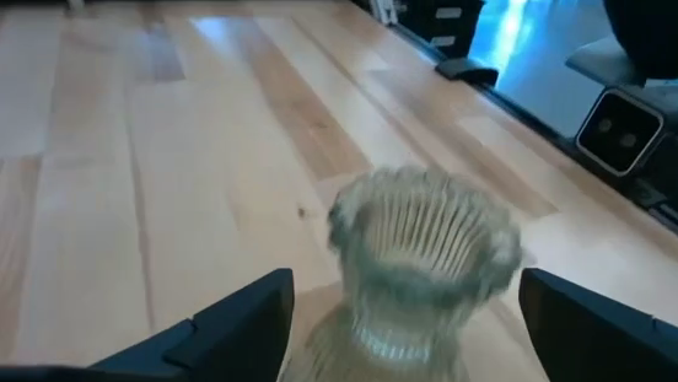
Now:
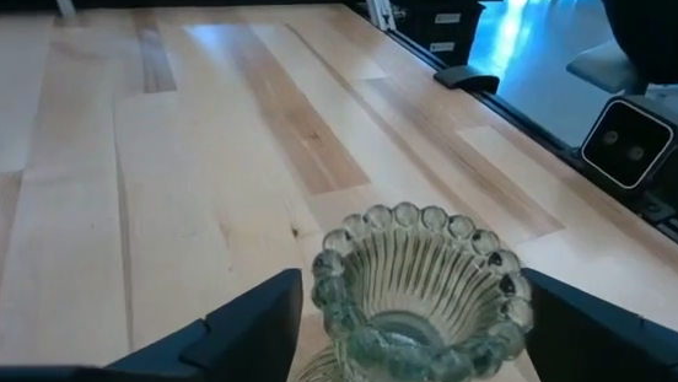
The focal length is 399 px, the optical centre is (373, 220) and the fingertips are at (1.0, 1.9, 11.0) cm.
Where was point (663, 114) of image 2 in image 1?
[654, 103]
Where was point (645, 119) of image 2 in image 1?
[637, 109]
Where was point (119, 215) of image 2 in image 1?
[135, 198]
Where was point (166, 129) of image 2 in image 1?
[177, 117]
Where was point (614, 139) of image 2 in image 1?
[608, 127]
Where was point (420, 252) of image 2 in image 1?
[422, 210]
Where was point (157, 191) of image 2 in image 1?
[170, 175]
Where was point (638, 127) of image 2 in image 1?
[630, 116]
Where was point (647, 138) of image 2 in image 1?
[639, 126]
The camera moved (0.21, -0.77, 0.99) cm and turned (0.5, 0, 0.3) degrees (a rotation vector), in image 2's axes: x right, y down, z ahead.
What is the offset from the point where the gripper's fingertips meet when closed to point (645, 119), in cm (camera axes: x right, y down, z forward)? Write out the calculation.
In image 1: (637, 109)
Lens distortion: small
Without the rotation = (637, 109) rotated by (-0.5, 0, -0.3) degrees = (636, 111)
Shift in x = 636 − 645 = -9 px, too small to triangulate
Depth by eye ≈ 23.3 cm
Right of the camera ≈ 16.1 cm
Down from the camera ≈ -5.9 cm
Offset = (right, down, depth) − fingertips = (16.1, -5.9, 23.3) − (1.0, 1.9, 11.0) = (15.1, -7.8, 12.3) cm
Between the fingers? no
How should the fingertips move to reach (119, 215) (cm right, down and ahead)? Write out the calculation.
In image 1: (135, 198)
Lens distortion: small
Without the rotation = (135, 198) rotated by (-0.5, 0, -0.3) degrees = (135, 203)
Shift in x = 135 − 119 = 16 px
Pixels from centre = 135 − 373 = -238 px
Depth = (focal length × move right − pixels from centre × move ahead) / shift = (399 × 0.21 − (-238) × 0.99) / 16 = (83.79 − (-235.62)) / 16 = 319.41 / 16 = 20.0 cm
Right of the camera ≈ -12.9 cm
Down from the camera ≈ -0.2 cm
Offset = (right, down, depth) − fingertips = (-12.9, -0.2, 20.0) − (1.0, 1.9, 11.0) = (-13.9, -2.1, 9.0) cm
Between the fingers? no
